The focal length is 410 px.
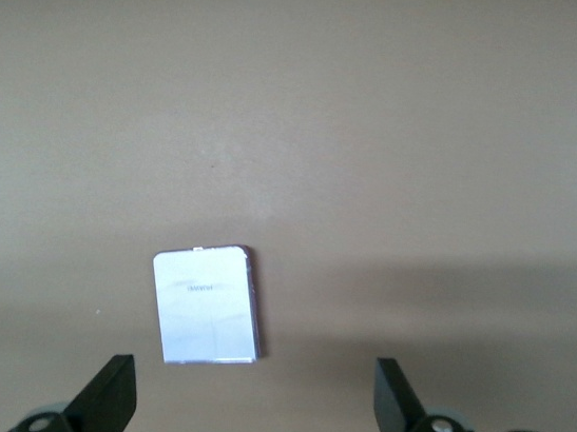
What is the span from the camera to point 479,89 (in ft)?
0.933

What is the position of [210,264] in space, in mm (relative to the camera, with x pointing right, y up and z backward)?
(-57, -36, -295)

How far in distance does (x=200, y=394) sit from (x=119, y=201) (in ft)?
0.541

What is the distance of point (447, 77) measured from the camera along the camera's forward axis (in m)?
0.288

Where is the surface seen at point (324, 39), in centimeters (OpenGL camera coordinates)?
(2.6, 13.0, -30.0)

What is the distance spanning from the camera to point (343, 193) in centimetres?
29.8

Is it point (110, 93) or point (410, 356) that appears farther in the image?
point (110, 93)

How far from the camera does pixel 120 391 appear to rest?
136 millimetres

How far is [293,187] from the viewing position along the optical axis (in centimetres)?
30.4

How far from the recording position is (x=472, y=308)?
0.285 meters

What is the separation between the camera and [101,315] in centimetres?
32.7

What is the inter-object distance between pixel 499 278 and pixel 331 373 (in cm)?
13.7

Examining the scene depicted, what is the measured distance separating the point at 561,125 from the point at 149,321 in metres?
0.333

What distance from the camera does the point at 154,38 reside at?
0.320 meters

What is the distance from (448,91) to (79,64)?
0.945ft

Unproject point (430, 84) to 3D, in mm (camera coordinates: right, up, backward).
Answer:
(101, 93, -289)

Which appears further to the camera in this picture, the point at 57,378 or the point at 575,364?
the point at 57,378

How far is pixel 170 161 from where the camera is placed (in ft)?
1.044

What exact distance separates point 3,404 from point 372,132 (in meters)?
0.378

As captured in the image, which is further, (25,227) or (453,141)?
(25,227)

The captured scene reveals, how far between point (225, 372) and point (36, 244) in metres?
0.189
